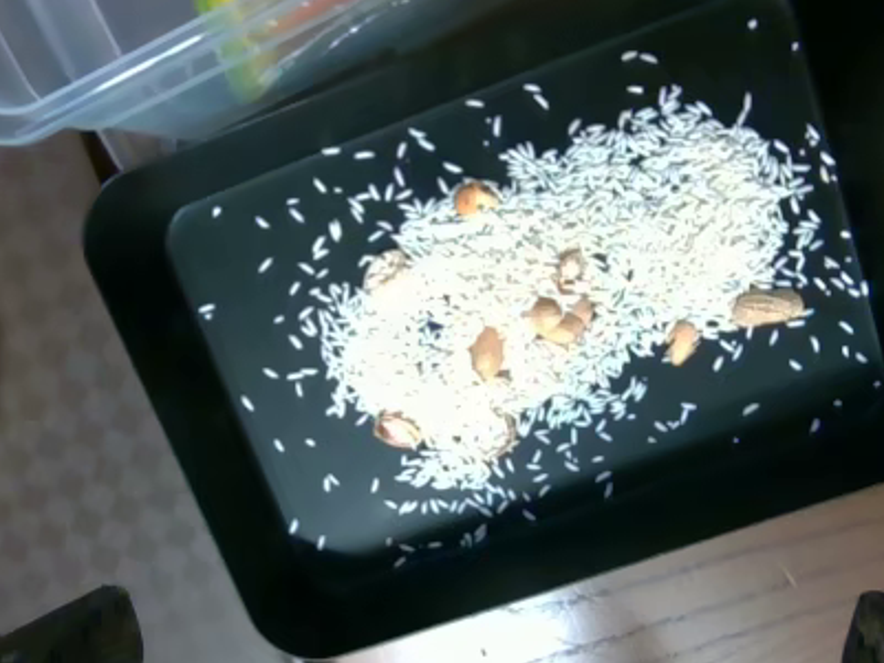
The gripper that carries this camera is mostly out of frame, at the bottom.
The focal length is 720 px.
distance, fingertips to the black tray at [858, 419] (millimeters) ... 244
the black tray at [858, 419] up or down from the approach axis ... down
